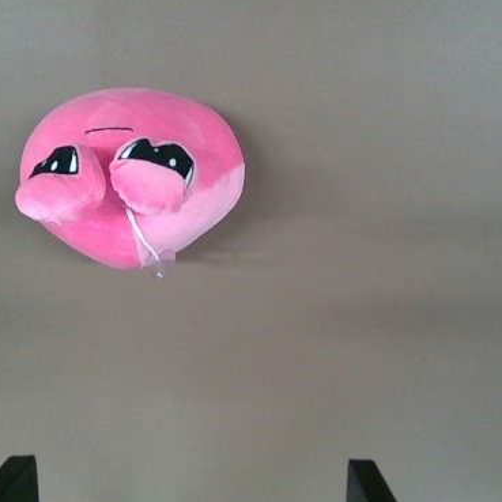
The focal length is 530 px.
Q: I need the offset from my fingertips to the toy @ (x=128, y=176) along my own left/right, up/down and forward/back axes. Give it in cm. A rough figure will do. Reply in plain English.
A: I can touch the toy @ (x=128, y=176) with my fingertips by moving 5 cm left, 10 cm up and 18 cm forward.
